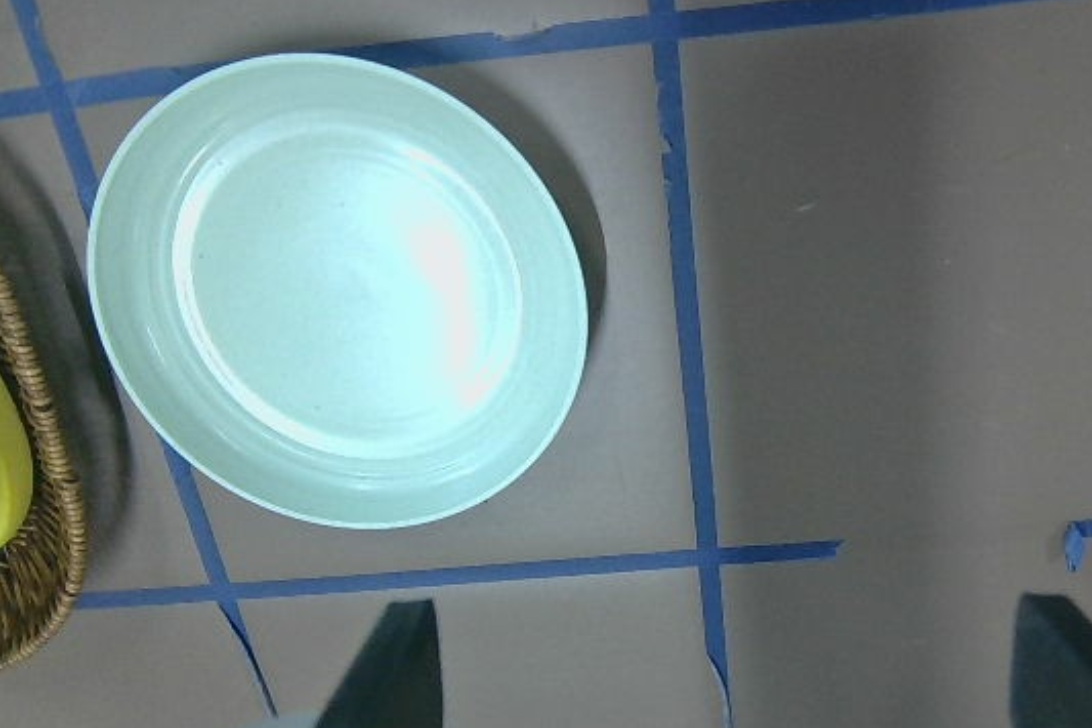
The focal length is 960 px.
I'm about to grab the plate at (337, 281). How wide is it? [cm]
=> 19.5 cm
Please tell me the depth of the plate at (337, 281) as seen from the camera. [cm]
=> 39.1 cm
